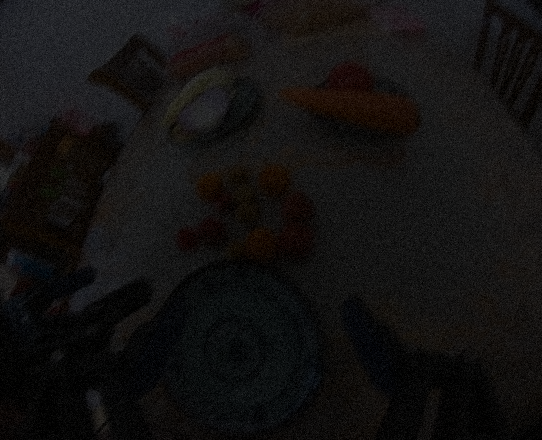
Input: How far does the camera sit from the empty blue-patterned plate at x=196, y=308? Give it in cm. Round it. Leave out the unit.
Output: 22
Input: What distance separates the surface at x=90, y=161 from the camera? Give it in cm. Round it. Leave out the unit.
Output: 65
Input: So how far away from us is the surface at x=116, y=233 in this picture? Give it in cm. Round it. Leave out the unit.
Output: 33
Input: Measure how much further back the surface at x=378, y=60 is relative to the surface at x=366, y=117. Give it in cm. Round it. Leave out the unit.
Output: 12
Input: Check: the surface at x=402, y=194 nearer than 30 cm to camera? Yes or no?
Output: yes
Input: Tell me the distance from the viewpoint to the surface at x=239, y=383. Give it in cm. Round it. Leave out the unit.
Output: 18
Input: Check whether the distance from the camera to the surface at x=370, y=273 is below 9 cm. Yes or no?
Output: no
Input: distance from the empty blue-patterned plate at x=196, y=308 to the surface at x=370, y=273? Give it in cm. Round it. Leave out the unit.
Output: 18
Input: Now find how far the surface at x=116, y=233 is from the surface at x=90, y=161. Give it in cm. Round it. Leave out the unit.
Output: 56
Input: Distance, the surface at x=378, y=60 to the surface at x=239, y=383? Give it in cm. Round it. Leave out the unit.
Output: 55
